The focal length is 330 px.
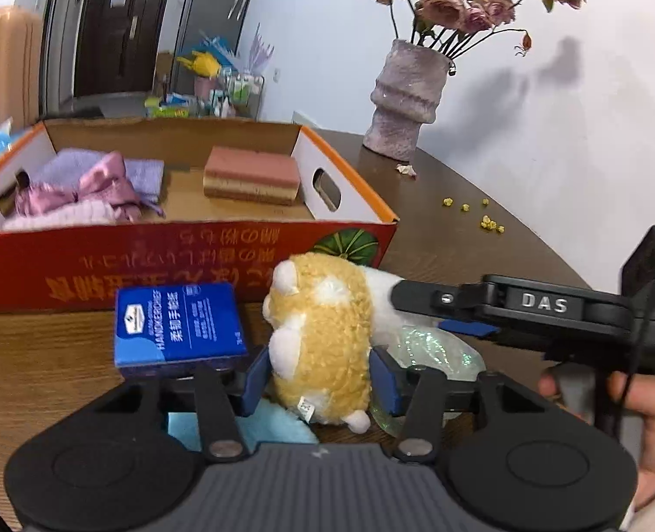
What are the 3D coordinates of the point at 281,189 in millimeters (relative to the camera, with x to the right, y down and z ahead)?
(-48, -80, 330)

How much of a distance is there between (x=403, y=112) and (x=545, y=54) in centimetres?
36.5

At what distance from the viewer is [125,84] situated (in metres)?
3.257

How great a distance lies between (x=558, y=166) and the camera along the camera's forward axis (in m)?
0.502

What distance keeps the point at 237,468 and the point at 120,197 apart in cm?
24.3

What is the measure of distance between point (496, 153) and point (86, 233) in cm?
74.2

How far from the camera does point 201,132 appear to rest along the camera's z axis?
13.15 inches

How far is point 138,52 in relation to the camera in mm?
3056

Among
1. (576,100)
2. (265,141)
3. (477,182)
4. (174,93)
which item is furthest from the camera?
(174,93)

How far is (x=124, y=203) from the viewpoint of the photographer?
227 millimetres

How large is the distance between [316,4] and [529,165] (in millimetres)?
1341

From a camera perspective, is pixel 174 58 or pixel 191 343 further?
pixel 174 58

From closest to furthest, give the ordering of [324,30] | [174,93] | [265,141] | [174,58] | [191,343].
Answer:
[191,343] < [265,141] < [324,30] < [174,58] < [174,93]

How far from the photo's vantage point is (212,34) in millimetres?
2169

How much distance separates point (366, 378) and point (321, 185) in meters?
0.226

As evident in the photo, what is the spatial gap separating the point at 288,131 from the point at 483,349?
325 millimetres

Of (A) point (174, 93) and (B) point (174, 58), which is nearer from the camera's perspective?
(B) point (174, 58)

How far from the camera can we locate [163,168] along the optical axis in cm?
30.9

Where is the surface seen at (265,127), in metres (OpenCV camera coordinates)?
(-0.074, -0.168, 0.363)

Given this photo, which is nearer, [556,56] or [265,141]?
[265,141]

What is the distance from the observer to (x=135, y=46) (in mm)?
2970

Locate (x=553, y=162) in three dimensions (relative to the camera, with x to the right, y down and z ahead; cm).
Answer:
(45.0, -20.9, 50.8)

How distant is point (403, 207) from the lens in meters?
0.437
